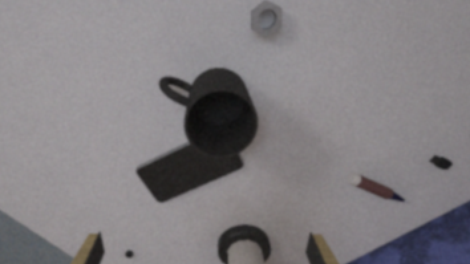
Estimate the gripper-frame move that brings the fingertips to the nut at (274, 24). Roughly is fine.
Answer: right: 76 mm, up: 86 mm, forward: 255 mm
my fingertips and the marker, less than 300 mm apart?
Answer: no
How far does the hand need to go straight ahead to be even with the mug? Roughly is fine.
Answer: 266 mm
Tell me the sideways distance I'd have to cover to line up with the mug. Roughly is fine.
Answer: right: 14 mm
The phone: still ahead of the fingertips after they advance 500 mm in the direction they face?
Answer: no
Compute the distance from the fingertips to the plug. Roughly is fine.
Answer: 433 mm
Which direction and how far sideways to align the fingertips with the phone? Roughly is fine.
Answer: left: 31 mm
